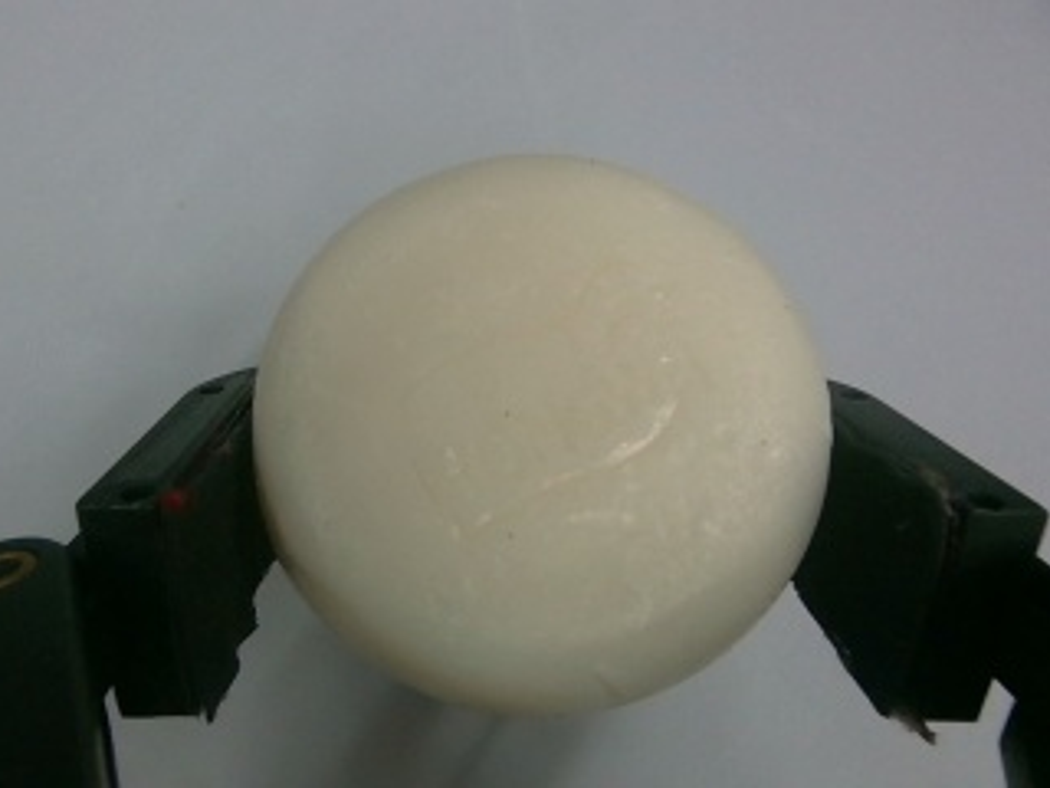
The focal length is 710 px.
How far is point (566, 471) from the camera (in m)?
0.071
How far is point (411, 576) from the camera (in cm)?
7.0
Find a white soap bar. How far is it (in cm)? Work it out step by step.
Location: (539, 405)
Endpoints: (257, 435), (828, 435)
Span in the image = 828 - 257 = 571 px
True span ~ 6.2 cm
Distance from the camera = focal length * true span / span in the image = 710 * 6.2 / 571 = 7.7 cm
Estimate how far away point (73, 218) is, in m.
0.163
